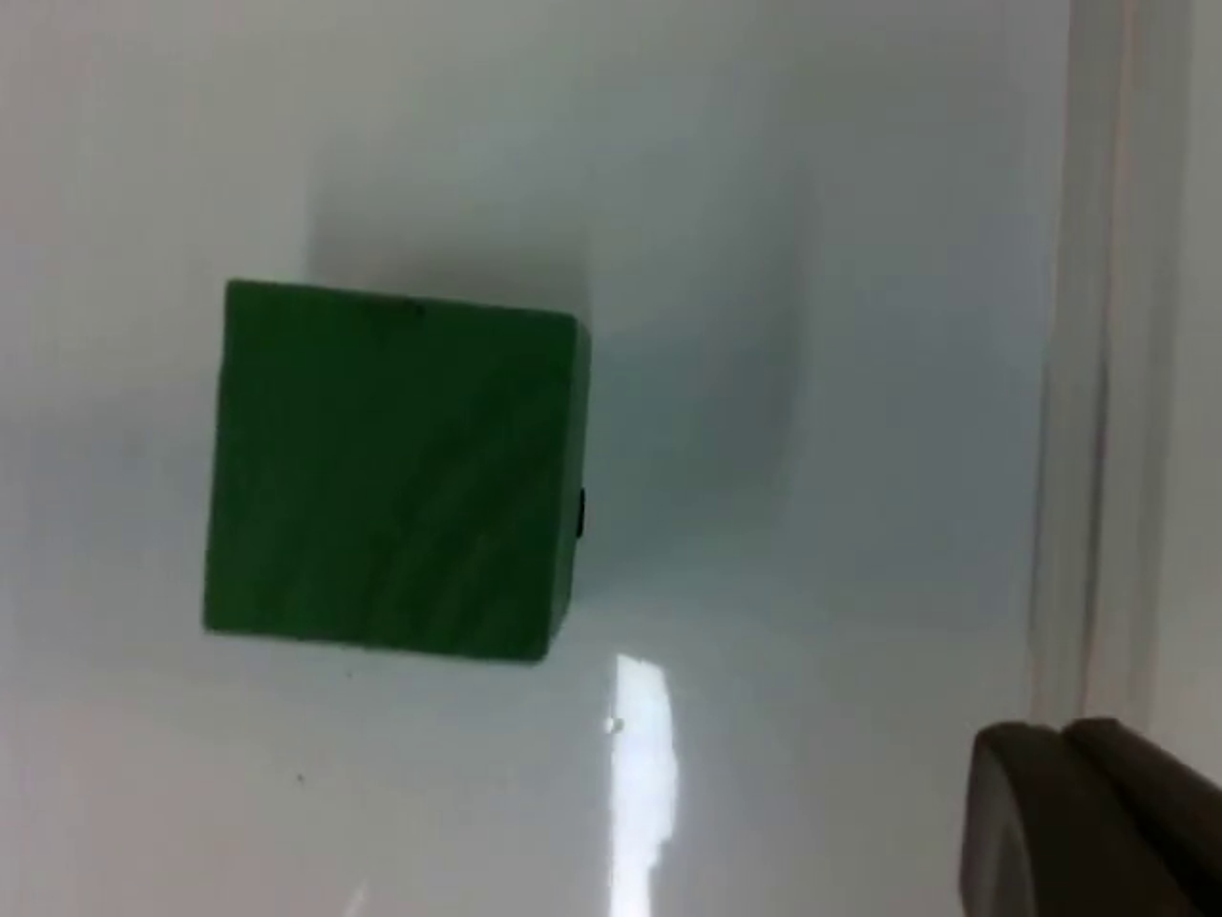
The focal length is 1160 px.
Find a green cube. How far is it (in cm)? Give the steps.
Position in the image: (401, 438)
Edges: (379, 646), (414, 298)
Span in the image = √((414 − 379)² + (646 − 298)²) = 350 px
True span ≈ 5.2 cm
Depth = focal length × true span / span in the image = 1160 × 5.2 / 350 = 17.2 cm
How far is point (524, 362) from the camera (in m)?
0.169
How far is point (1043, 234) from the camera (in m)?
0.214
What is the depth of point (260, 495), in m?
0.172
